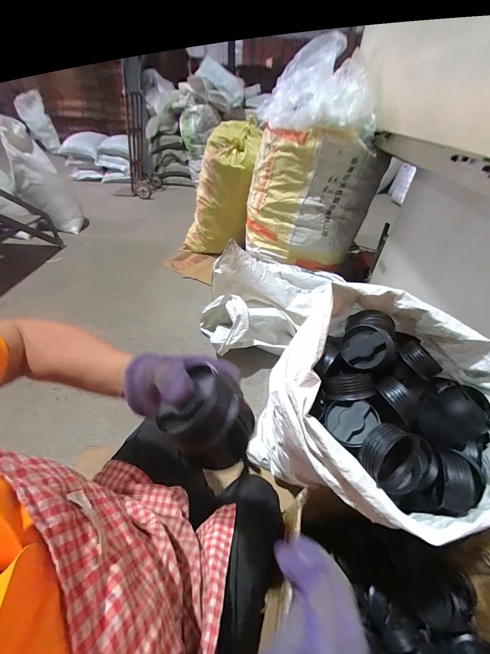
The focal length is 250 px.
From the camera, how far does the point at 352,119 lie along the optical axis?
865 mm

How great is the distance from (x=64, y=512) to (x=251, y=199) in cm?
130.7

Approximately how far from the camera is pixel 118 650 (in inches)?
7.05

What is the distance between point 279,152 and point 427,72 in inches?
19.22

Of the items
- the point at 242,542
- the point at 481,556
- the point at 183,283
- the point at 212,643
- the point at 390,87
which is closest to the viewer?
the point at 212,643

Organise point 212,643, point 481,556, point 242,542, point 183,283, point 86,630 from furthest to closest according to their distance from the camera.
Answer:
1. point 183,283
2. point 481,556
3. point 242,542
4. point 212,643
5. point 86,630

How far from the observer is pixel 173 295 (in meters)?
1.594

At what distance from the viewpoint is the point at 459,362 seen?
1.435 ft

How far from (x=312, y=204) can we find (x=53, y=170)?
6.261ft

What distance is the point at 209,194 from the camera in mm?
1492

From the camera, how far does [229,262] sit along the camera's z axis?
1035mm

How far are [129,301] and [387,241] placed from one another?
144.7 cm

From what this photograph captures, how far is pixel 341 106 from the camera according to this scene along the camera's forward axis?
85.7 centimetres

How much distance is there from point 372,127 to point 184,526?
127.6cm

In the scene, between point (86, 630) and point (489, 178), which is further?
point (489, 178)

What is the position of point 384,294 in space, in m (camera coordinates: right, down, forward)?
(0.234, -0.055, 0.421)

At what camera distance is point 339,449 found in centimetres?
32.5

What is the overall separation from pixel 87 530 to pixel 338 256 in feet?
4.369

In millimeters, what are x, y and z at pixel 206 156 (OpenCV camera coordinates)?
(-232, -1018, 1495)

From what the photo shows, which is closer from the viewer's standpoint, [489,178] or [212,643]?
[212,643]

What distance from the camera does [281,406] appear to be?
38.9cm

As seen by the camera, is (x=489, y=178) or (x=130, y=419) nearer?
(x=489, y=178)

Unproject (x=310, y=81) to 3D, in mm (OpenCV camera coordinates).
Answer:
(235, -877, 896)
